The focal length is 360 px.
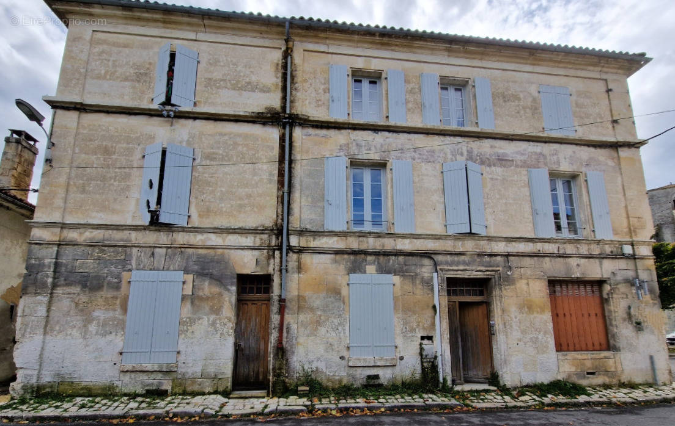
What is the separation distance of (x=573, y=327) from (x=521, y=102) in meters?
5.39

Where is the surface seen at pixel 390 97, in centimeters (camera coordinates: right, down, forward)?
(123, -267, 834)

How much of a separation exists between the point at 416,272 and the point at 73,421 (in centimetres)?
640

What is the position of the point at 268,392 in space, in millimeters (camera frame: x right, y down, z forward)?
(-1284, 3360, 6754)

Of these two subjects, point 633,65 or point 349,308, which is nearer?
point 349,308

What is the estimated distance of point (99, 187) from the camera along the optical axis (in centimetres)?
719

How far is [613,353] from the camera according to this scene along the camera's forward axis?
7879mm

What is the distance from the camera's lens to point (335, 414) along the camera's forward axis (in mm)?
5953

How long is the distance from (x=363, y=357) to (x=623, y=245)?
6.59 meters

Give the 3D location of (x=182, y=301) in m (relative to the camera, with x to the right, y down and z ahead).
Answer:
(-2.98, 1.70, 6.95)

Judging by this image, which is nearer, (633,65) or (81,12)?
(81,12)

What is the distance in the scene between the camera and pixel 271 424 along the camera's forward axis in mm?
5562

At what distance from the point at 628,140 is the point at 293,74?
836 cm

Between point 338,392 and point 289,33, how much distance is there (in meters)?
7.69

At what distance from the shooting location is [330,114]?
8086 mm

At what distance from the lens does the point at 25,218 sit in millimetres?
8477

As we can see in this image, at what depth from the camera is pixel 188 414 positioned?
5.79 m

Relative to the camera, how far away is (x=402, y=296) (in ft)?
24.6

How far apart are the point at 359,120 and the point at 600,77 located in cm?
662

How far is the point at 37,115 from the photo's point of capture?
23.0 feet
